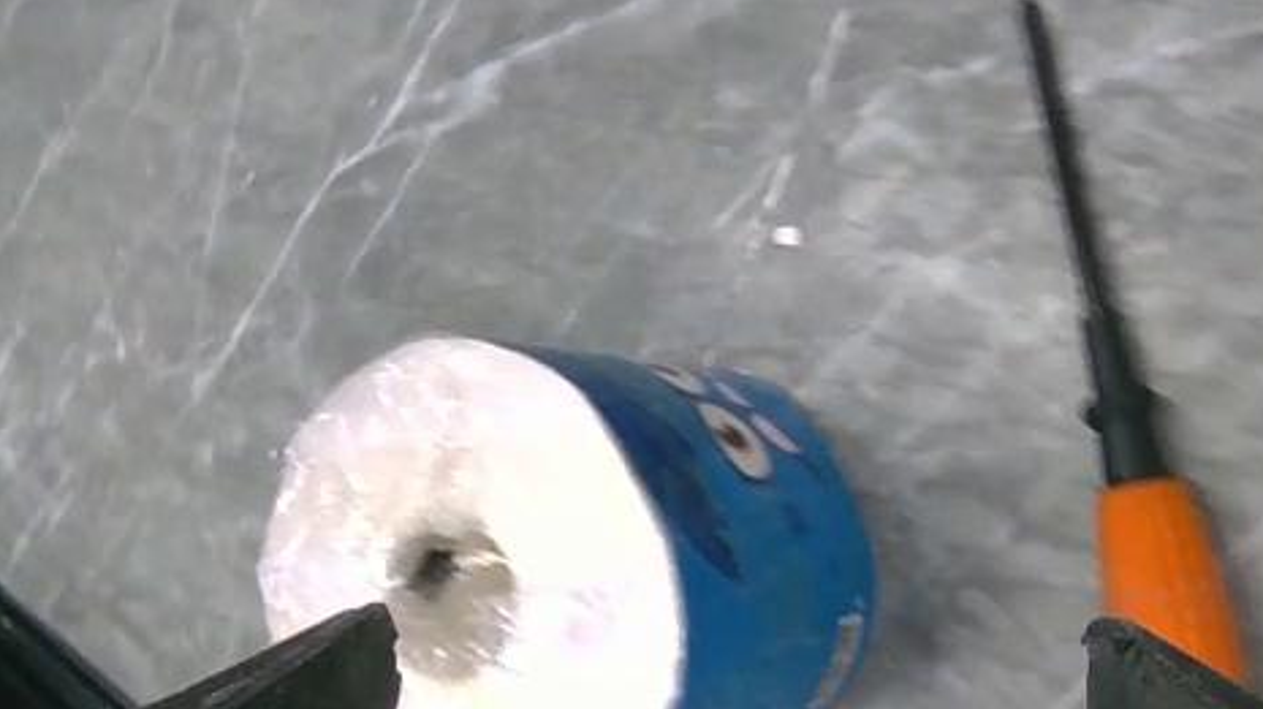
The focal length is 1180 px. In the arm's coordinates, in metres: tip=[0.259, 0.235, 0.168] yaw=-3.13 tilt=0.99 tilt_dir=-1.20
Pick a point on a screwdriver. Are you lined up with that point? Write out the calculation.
Screwdriver: pixel (1158, 560)
Where the gripper would land, going straight down: (1058, 580)
Offset right in the image ≈ 0.027 m
Offset up in the image ≈ 0.007 m
Image right, in the arm's axes = (cos(yaw), sin(yaw)) = (cos(-3.13), sin(-3.13)) = (-1.000, -0.012)
Image up, in the arm's axes = (-sin(yaw), cos(yaw)) = (0.012, -1.000)
Move = offset right × image right + offset up × image up = 0.027 × (-1.000, -0.012) + 0.007 × (0.012, -1.000) = (-0.027, -0.007) m
Target = tip + move = (0.259, 0.235) + (-0.027, -0.007) = (0.232, 0.228) m
Length of the move = √((-0.027)² + (-0.007)²) = 0.028 m
Lined up (within 0.02 m)? 0.028 ≥ 0.02, so no
